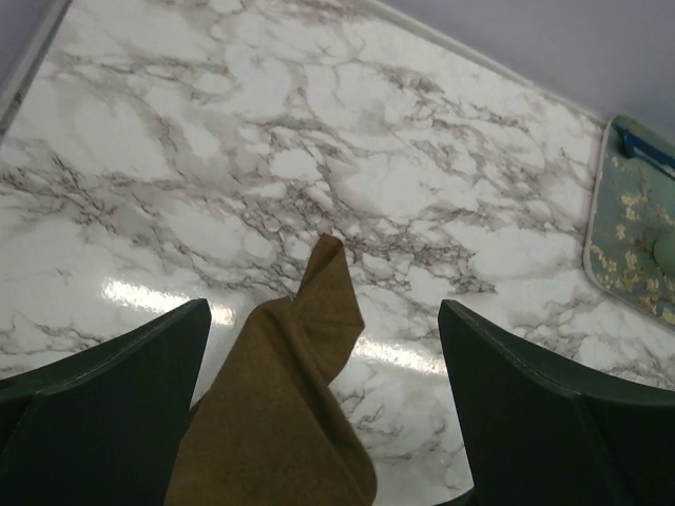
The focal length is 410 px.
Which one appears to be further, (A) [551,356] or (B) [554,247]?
(B) [554,247]

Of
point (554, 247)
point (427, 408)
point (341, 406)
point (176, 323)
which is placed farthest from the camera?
point (554, 247)

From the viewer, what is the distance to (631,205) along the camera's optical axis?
62.7 centimetres

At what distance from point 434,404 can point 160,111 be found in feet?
1.412

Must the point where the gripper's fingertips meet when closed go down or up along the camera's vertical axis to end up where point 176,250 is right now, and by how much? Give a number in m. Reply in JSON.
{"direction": "up", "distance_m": 0.026}

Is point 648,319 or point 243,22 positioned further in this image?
point 648,319

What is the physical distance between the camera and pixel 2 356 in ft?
1.119

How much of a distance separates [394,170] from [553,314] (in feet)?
0.926

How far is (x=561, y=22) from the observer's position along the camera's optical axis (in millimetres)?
536

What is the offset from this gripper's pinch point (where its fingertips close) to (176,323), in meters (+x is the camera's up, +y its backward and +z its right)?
(0.000, 0.029, -0.041)

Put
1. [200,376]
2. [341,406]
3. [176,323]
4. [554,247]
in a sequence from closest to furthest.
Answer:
1. [176,323]
2. [200,376]
3. [341,406]
4. [554,247]

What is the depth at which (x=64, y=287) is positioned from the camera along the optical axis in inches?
14.40

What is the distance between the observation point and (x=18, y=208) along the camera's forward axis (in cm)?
36.7

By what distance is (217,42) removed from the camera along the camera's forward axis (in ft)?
1.528

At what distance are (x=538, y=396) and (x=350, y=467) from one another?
36.2 centimetres

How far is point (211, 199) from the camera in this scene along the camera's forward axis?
42.5 centimetres

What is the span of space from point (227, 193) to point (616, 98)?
60.5 cm

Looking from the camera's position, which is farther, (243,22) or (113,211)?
(243,22)

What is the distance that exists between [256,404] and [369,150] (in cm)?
31.3

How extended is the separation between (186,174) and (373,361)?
10.94 inches

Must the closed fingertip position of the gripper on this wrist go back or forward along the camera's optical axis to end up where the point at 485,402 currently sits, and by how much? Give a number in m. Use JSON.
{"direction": "back", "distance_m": 0.046}

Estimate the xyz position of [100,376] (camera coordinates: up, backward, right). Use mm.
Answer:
(-24, -82, -48)

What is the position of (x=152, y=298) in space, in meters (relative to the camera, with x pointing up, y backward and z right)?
(-0.038, -0.387, -0.177)

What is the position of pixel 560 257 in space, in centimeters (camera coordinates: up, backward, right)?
(0.0, -56.5, 30.3)

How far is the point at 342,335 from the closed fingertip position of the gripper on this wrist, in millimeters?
291

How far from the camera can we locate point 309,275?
0.433 m

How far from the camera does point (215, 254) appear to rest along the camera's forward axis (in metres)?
0.415
